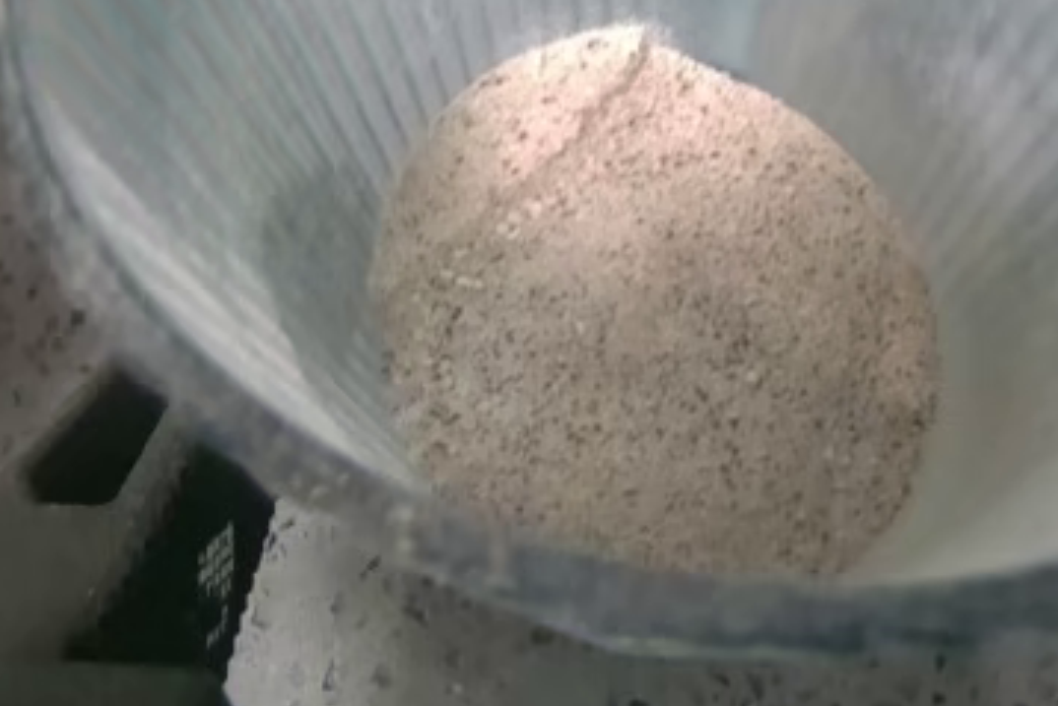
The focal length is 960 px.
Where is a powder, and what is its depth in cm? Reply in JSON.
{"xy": [648, 285], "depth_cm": 15.4}
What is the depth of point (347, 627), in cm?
13.5
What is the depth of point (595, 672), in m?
0.133
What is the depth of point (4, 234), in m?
0.162
